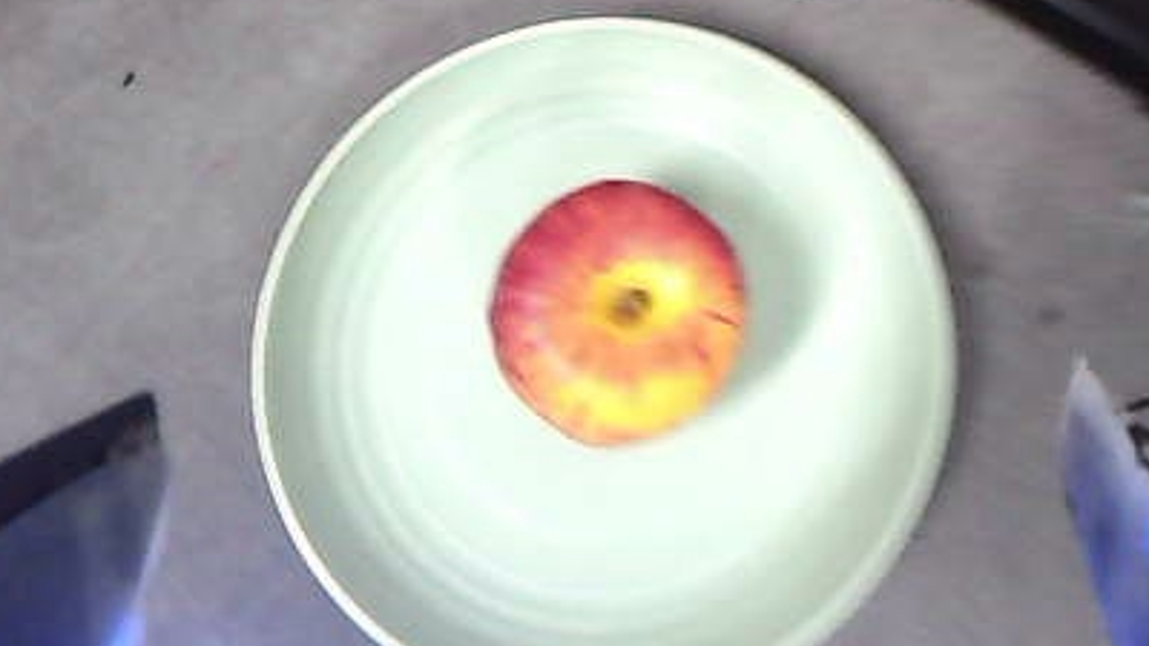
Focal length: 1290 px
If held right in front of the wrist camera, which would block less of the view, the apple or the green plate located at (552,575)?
the apple

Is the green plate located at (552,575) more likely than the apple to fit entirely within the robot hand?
no

